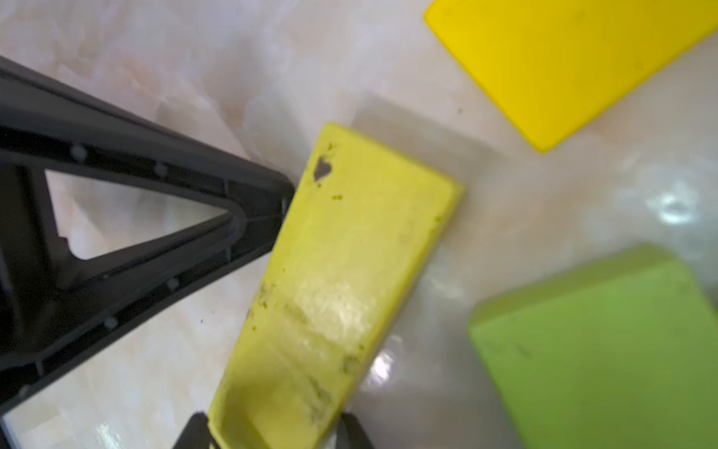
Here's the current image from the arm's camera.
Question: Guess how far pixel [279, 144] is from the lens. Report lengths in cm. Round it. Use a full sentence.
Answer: The camera sees pixel [279, 144] at a depth of 10 centimeters.

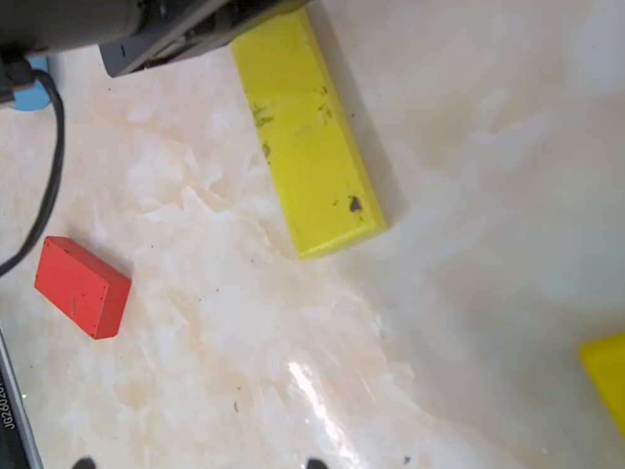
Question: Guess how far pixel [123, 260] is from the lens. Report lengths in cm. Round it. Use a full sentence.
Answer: The camera sees pixel [123, 260] at a depth of 20 centimeters.

